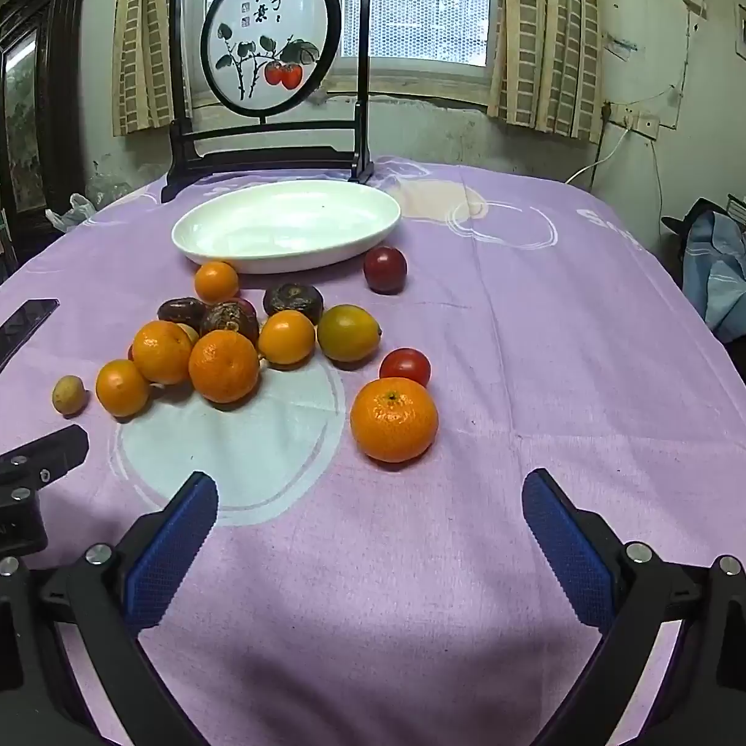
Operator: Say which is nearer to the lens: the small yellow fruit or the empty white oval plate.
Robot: small yellow fruit
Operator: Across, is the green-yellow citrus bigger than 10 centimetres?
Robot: no
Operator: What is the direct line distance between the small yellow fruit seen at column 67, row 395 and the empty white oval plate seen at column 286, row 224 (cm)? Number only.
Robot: 31.8
